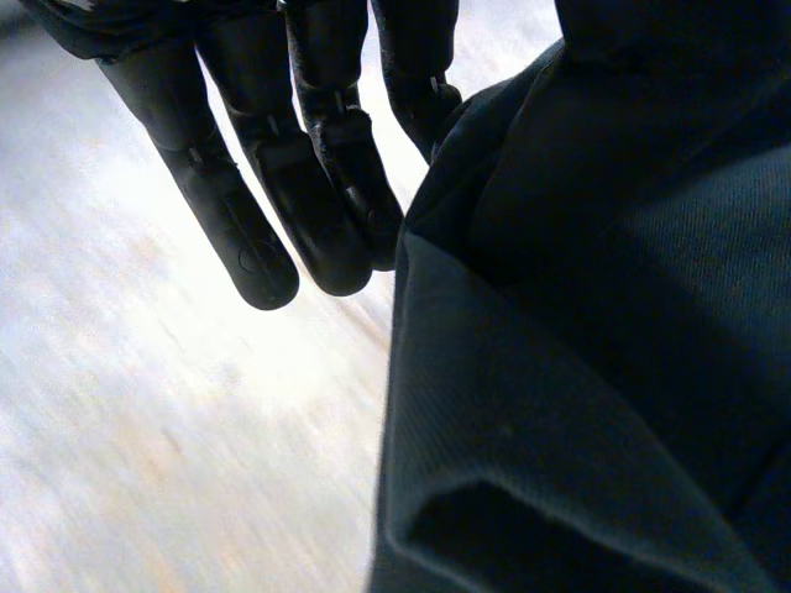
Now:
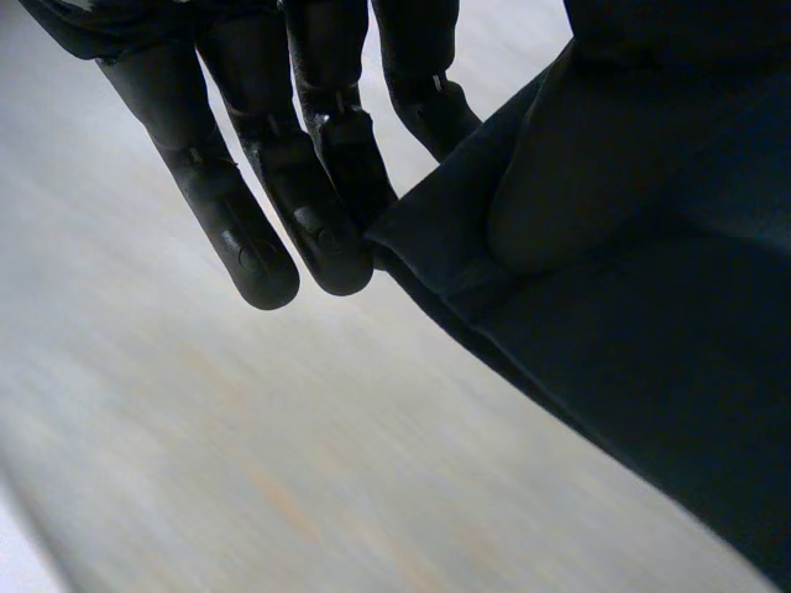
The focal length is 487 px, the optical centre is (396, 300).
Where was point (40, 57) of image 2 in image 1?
[47, 82]
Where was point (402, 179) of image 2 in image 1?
hidden
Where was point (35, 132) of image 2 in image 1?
[19, 151]
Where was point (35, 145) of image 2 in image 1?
[15, 163]
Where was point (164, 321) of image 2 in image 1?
[96, 369]
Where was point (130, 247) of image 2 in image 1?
[82, 286]
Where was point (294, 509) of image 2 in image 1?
out of view
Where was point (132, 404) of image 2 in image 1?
[37, 451]
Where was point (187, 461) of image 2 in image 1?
[77, 525]
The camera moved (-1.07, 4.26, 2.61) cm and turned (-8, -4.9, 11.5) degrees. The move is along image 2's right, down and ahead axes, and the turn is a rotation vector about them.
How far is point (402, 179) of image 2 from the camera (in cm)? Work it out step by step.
In image 1: hidden, so can't triangulate
Depth ≈ 64.0 cm
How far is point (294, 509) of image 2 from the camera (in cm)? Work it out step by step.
In image 1: out of view, so can't triangulate
Depth ≈ 50.9 cm
